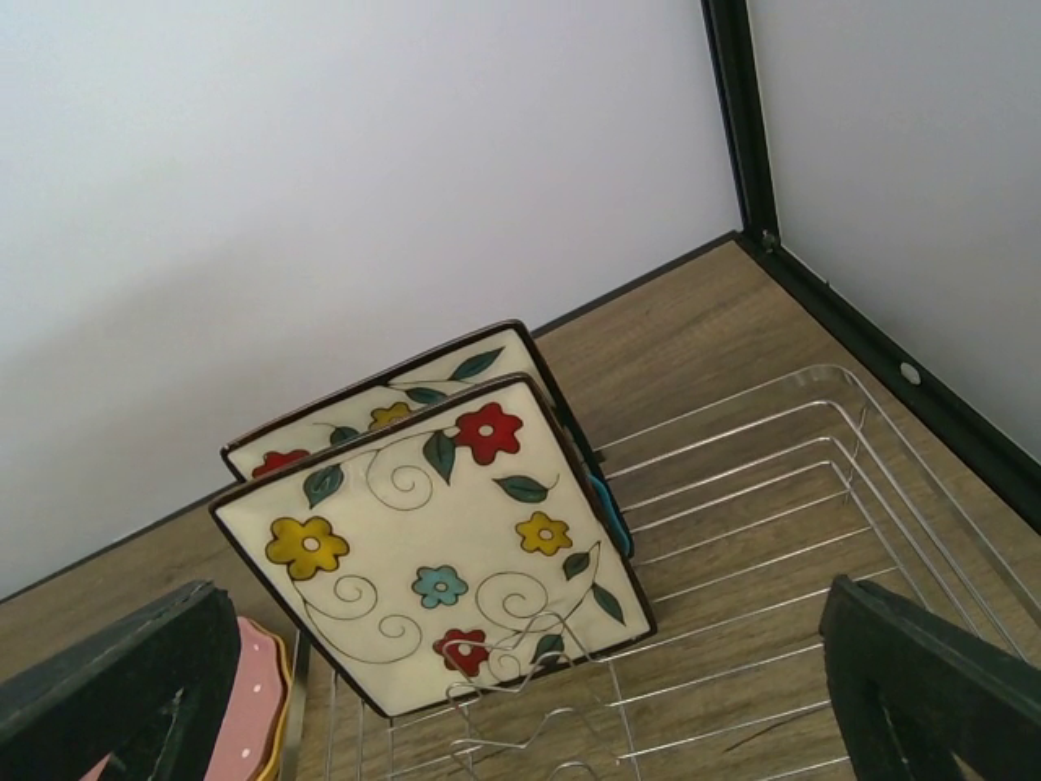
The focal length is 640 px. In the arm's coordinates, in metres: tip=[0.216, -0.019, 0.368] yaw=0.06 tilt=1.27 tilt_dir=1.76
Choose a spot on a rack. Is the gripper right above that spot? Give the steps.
Rack: pixel (760, 495)
Going straight down, the gripper lands: below the picture
Offset right in the picture: about 0.049 m
Offset up in the picture: about 0.253 m
Picture right, in the arm's axes = (cos(yaw), sin(yaw)) = (cos(0.06), sin(0.06)) = (0.998, 0.060)
Picture up, in the arm's axes = (-sin(yaw), cos(yaw)) = (-0.060, 0.998)
Move = offset right * picture right + offset up * picture up = 0.049 * (0.998, 0.060) + 0.253 * (-0.060, 0.998) = (0.034, 0.255) m
Target = tip + move = (0.216, -0.019) + (0.034, 0.255) = (0.250, 0.236) m
Length of the move = sqrt(0.034^2 + 0.255^2) = 0.257 m
Lined up (within 0.02 m)? 0.257 >= 0.02, so no
